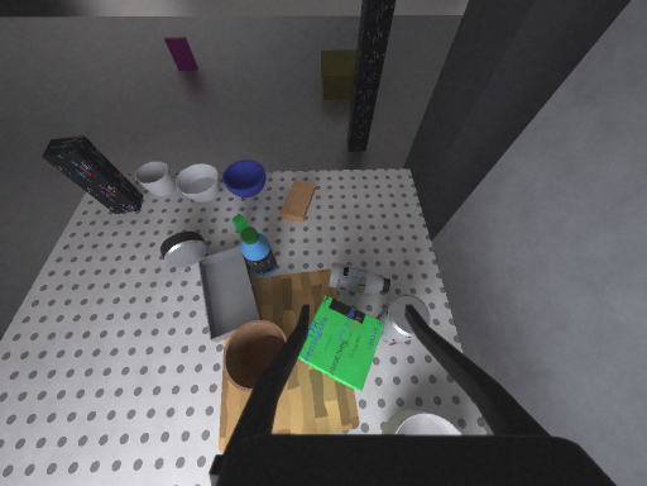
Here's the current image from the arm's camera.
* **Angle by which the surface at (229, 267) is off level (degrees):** 0
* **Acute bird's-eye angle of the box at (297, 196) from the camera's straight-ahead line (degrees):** 14
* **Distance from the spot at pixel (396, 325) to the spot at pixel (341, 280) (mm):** 145
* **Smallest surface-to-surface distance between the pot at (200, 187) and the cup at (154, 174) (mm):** 21
